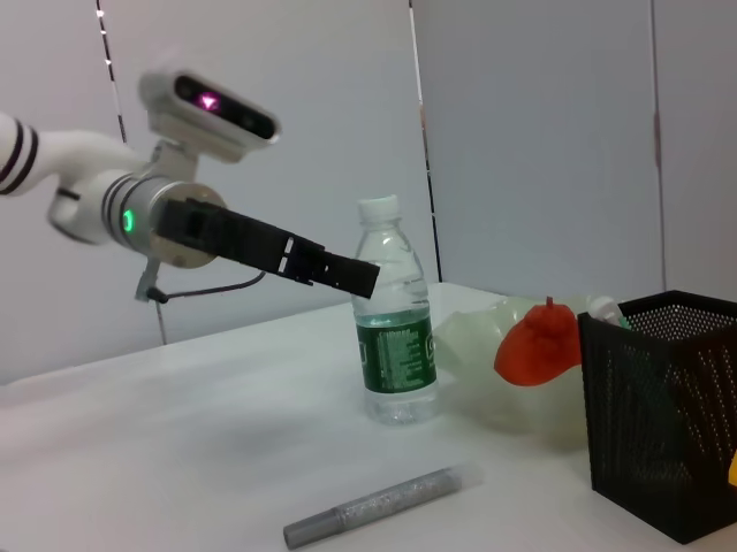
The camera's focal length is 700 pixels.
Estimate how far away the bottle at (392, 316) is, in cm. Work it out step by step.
Physical span ≈ 17.6 cm
Edges: (379, 199), (404, 423)
Span in pixels = sqrt((404 - 379)^2 + (423 - 199)^2) = 225 px
Distance = focal length * physical span / span in pixels = 700 * 17.6 / 225 = 54.8 cm
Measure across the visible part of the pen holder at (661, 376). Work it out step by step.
Physical span ≈ 13.3 cm
Edges: (658, 294), (658, 529)
Span in pixels = 529 - 294 = 235 px
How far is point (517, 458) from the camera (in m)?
0.476
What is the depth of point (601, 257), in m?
0.756
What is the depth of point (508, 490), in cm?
43.6
